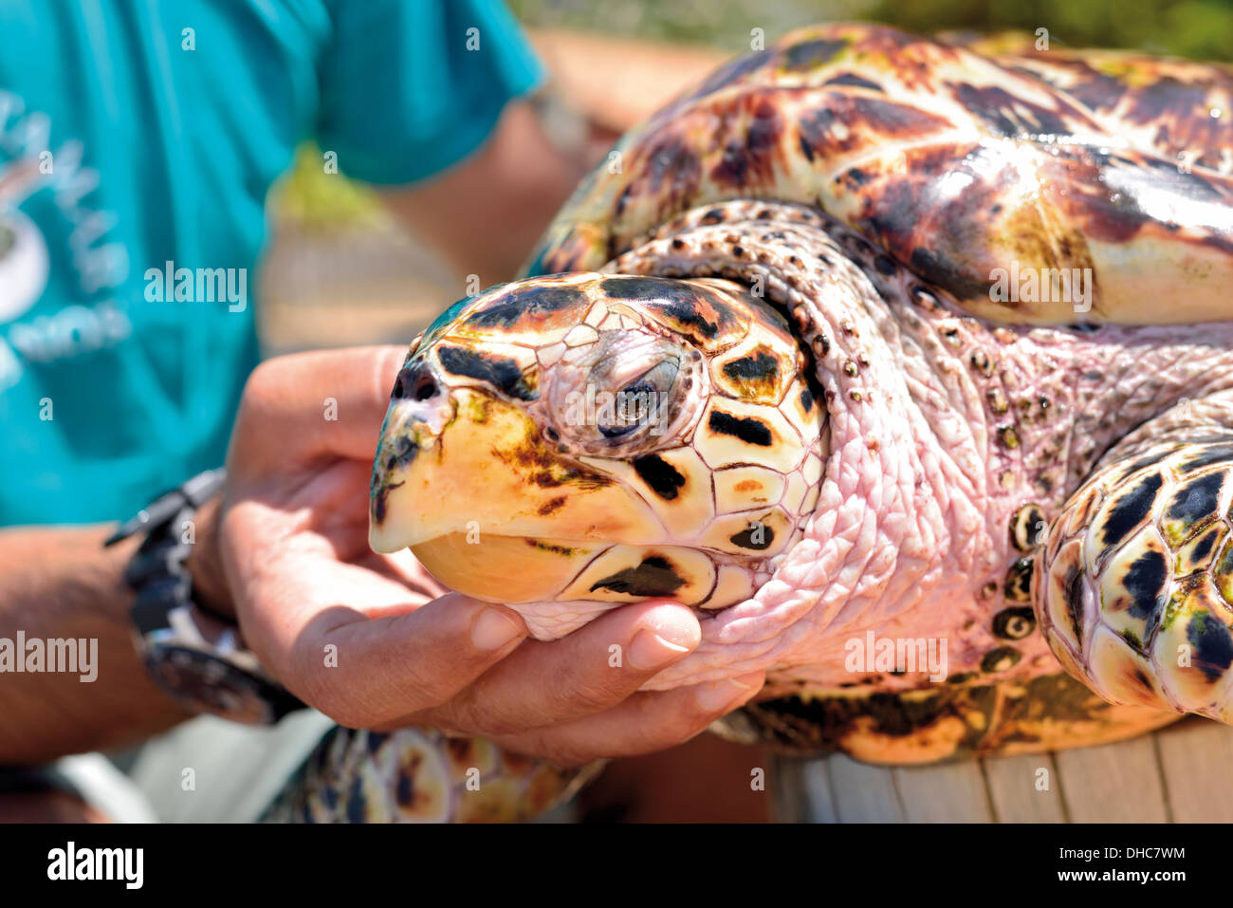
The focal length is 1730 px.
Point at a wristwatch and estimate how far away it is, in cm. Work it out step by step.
Pixel: (185, 625)
Edges: (148, 508), (232, 719)
Span in the image = sqrt((232 - 148)**2 + (719 - 508)**2) = 227 px
Actual span ~ 6.5 cm
Depth = focal length * actual span / span in the image = 1730 * 6.5 / 227 = 49.5 cm
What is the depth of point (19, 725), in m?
0.576
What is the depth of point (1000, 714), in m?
0.431
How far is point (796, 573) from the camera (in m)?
0.392
